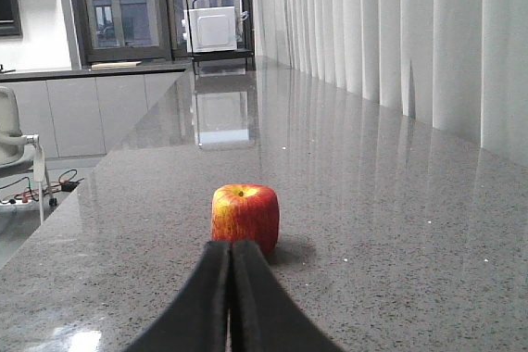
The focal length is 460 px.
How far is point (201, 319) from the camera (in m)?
0.08
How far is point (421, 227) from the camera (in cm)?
48.5
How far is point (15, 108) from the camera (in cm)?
253.2
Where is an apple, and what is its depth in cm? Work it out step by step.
Location: (245, 211)
Opposite edges: (211, 215), (278, 220)
Size in the image = √((278 − 211)² + (220 − 215)²) = 67 px
Actual size ≈ 6.2 cm
Depth = focal length × actual size ÷ size in the image = 460 × 6.2 ÷ 67 = 42.6 cm
